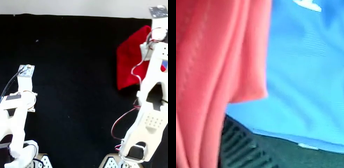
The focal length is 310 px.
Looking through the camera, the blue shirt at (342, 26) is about 24 cm away.
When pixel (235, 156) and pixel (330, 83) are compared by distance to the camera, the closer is pixel (235, 156).
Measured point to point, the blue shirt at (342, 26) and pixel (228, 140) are 16 cm apart.
